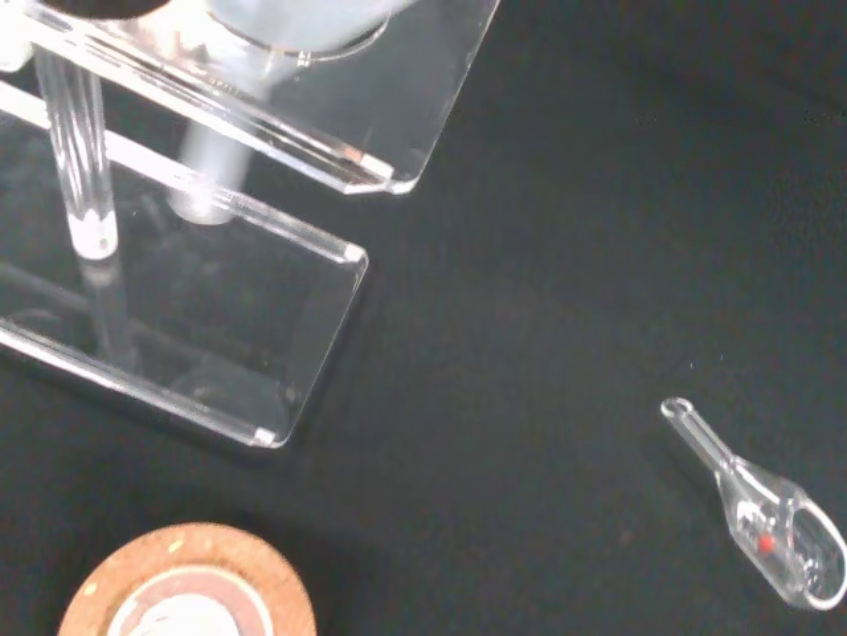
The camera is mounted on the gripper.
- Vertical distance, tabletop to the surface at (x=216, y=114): 170 mm.
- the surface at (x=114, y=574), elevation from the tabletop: 26 mm.
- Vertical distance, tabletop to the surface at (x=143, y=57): 172 mm.
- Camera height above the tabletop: 309 mm.
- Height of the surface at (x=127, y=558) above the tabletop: 27 mm.
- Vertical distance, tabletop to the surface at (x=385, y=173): 176 mm.
